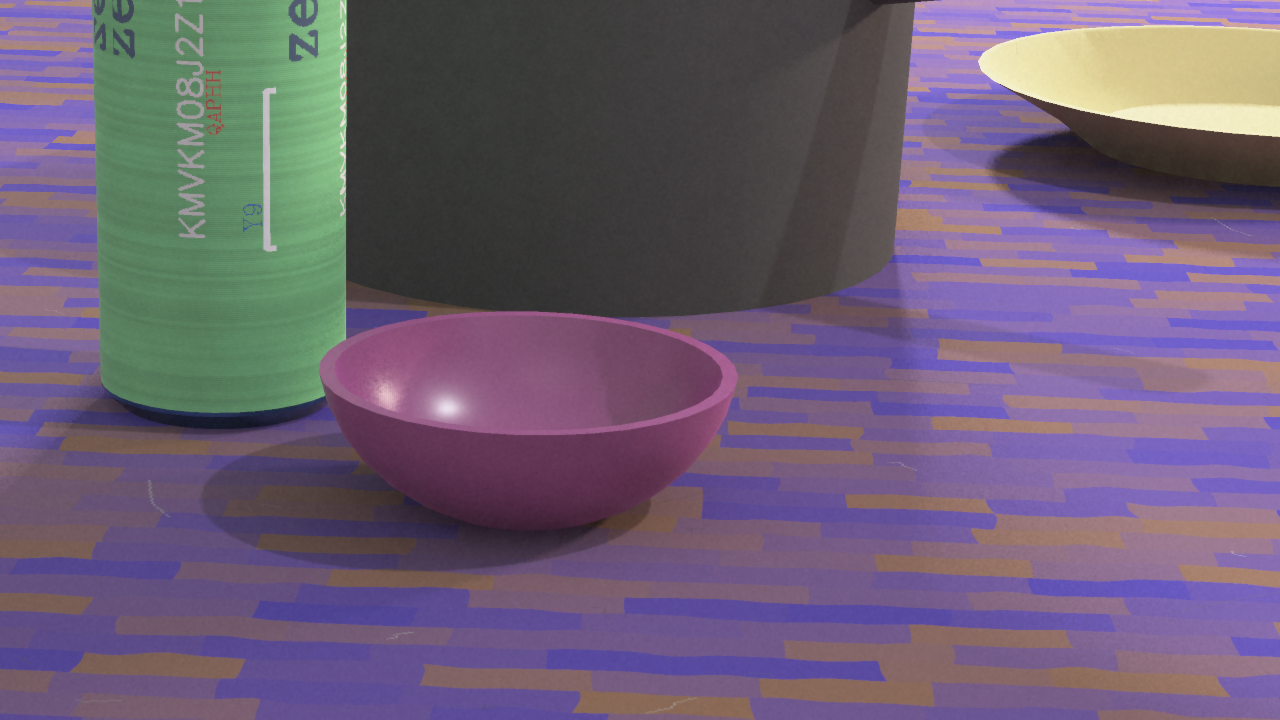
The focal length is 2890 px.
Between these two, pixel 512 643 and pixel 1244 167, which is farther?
pixel 1244 167

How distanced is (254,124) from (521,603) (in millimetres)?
129

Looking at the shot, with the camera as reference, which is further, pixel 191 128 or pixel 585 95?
pixel 585 95

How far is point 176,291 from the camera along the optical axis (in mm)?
602

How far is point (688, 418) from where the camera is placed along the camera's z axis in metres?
0.545

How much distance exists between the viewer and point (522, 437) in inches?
20.93

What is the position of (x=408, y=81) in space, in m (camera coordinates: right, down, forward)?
(-0.056, -0.067, 0.700)

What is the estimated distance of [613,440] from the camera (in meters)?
0.536

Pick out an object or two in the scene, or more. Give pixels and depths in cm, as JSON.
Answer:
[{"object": "bowl", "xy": [527, 393], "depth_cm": 60.5}]

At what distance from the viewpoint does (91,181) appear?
82.3 centimetres

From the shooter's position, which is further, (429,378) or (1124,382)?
(1124,382)

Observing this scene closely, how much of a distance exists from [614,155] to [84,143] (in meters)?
0.239

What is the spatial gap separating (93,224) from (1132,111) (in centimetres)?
35.3

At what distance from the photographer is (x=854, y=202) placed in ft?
2.404

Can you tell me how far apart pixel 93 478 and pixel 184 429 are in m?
0.035

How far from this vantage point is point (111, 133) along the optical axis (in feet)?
1.974

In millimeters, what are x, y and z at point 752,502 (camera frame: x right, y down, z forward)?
(23, 29, 581)

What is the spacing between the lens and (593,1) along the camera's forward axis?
2.236ft
